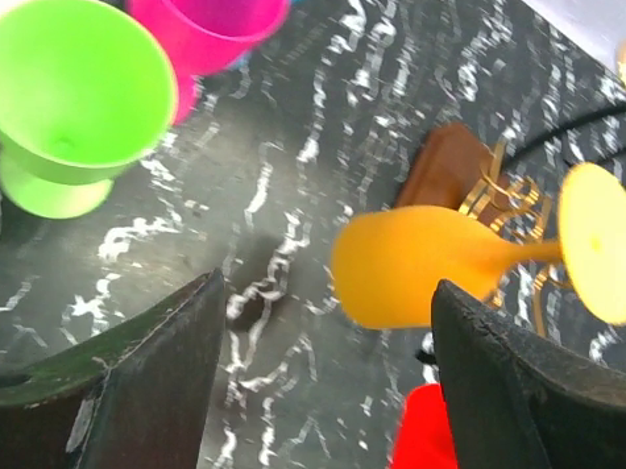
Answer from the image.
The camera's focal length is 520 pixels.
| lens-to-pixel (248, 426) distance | 42.4 cm |
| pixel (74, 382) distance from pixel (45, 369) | 1.1 cm |
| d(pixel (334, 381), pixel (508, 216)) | 28.0 cm |
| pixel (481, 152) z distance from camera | 59.2 cm |
